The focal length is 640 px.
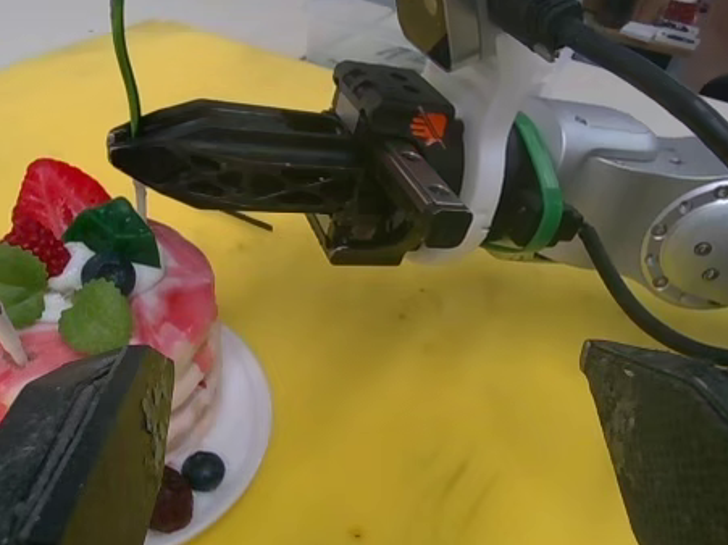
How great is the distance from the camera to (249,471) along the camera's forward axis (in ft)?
0.678

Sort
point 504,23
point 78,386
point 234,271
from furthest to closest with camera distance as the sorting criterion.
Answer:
point 234,271 > point 504,23 > point 78,386

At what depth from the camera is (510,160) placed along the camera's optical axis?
214mm

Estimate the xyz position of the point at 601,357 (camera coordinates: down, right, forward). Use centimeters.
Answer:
(1.3, 3.6, 9.8)

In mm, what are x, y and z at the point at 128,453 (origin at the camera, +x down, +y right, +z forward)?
(22, -28, 73)

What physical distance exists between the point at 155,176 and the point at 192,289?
36 mm

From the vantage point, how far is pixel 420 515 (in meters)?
0.212

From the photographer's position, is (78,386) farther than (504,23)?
No

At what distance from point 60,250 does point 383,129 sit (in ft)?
0.320

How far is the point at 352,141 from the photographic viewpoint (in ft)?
0.647

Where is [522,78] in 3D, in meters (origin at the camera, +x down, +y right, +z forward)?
(-0.054, 0.044, 0.185)

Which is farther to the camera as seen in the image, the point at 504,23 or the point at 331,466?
the point at 331,466

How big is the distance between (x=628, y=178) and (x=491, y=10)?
3.64 inches

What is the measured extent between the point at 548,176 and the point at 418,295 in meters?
0.109

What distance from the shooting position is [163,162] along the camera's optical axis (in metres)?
0.182

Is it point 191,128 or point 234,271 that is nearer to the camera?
point 191,128

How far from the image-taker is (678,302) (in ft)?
0.841

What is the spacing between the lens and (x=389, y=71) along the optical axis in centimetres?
20.5

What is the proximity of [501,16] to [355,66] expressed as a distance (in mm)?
56

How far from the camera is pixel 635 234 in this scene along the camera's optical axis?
23.8 centimetres

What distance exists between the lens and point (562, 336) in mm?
298

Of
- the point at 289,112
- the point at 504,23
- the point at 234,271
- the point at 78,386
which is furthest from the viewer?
the point at 234,271

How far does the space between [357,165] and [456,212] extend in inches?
1.68
